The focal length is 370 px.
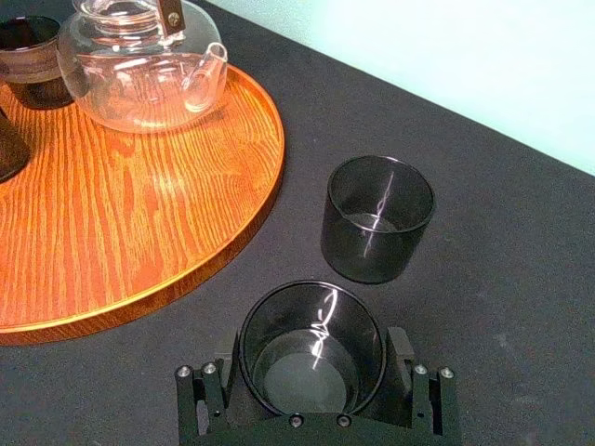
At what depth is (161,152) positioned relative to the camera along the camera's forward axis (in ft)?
1.05

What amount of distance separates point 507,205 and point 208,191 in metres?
0.24

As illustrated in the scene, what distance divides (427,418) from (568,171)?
0.956ft

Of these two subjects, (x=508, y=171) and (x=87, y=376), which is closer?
(x=87, y=376)

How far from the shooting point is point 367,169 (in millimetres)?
256

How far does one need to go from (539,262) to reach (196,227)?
250mm

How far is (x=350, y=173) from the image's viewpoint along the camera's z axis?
25.4 centimetres

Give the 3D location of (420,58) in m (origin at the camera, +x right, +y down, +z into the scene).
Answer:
(0.124, -0.176, 0.374)

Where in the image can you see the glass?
(310, 367)

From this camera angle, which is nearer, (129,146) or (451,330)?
(451,330)

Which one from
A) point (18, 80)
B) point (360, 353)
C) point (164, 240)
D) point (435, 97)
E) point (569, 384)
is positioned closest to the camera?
point (360, 353)

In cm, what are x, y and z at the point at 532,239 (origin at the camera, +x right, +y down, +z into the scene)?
(17.6, 0.8, 27.5)

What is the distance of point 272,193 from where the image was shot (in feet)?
0.93

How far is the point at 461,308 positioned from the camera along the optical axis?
238mm

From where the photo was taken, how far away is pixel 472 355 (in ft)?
0.72

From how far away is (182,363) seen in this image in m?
0.21

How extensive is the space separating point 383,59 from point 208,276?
1.019 ft

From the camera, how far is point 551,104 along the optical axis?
0.32 m
